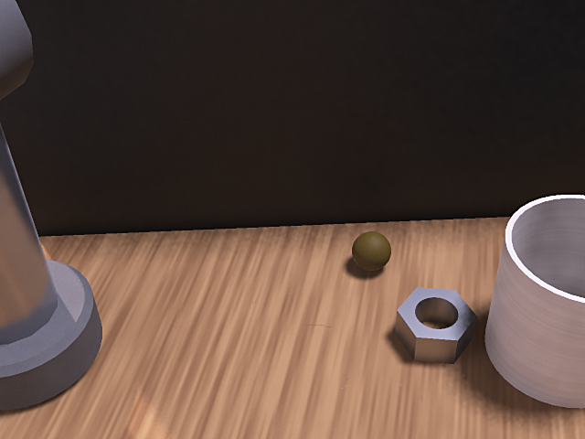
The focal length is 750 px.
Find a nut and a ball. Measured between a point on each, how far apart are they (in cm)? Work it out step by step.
Nut: pixel (440, 312), depth ≈ 43.9 cm
Ball: pixel (371, 251), depth ≈ 46.3 cm
Offset across the image ≈ 5.1 cm
Depth offset = 46.3 - 43.9 = 2.4 cm
Straight-line distance = √(offset across the image² + depth offset²) = √(5.1² + 2.4²) = 5.6 cm
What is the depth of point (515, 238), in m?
0.41
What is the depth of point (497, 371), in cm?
41.6
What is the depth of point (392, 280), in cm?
47.3
